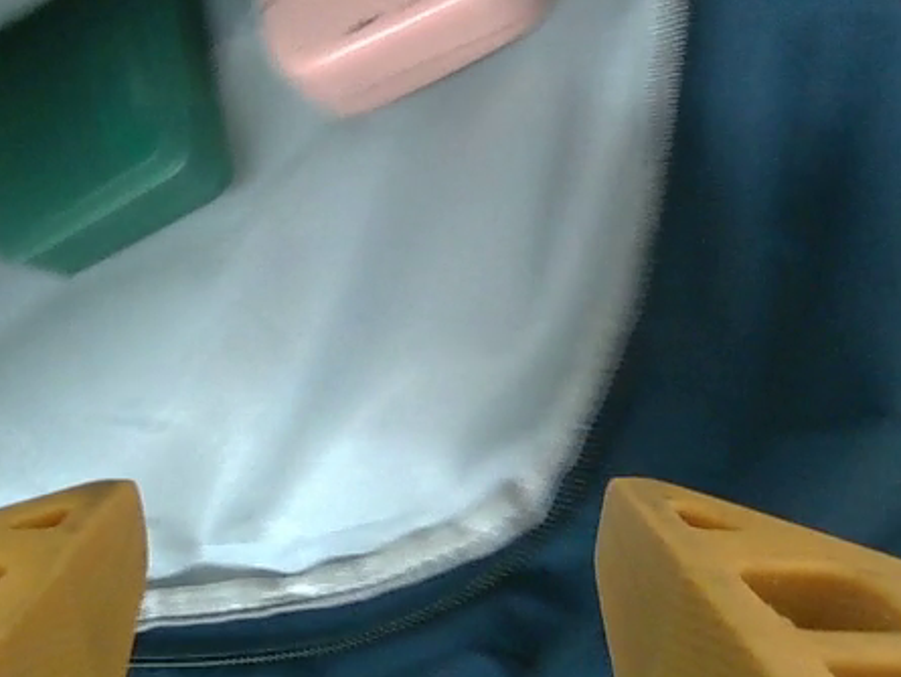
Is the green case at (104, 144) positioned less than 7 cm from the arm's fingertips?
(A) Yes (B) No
B
